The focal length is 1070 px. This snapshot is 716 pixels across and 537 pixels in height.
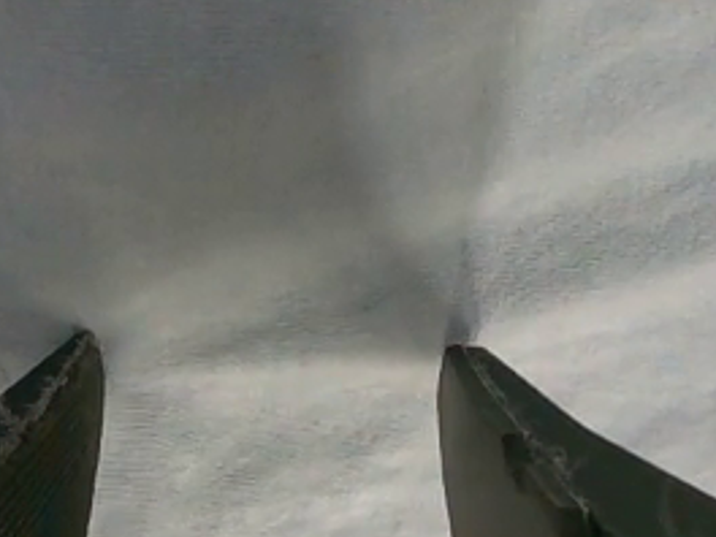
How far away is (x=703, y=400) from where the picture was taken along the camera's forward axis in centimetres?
17.8

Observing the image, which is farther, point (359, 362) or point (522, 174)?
point (359, 362)

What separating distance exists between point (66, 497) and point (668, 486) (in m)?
0.067

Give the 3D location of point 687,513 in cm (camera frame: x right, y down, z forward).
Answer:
(2.7, 2.0, 8.8)

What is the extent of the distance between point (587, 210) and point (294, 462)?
0.213ft

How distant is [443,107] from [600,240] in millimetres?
34

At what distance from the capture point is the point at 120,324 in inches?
5.70

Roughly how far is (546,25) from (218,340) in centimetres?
6.3

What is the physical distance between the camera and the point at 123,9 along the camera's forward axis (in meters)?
0.111

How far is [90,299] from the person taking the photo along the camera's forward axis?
0.459 feet

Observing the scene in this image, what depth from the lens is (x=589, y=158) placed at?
0.460 feet

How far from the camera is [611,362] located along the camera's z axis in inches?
6.65

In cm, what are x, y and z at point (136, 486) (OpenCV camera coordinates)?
(-3.6, 3.5, 17.1)

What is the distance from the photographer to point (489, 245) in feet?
0.488

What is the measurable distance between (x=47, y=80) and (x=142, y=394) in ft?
0.188

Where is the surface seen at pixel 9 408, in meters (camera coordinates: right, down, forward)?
(-0.038, 0.015, 0.114)

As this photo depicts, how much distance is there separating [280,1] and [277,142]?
0.064ft

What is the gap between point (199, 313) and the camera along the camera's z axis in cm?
14.7

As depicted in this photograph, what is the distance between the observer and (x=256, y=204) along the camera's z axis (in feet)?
0.440
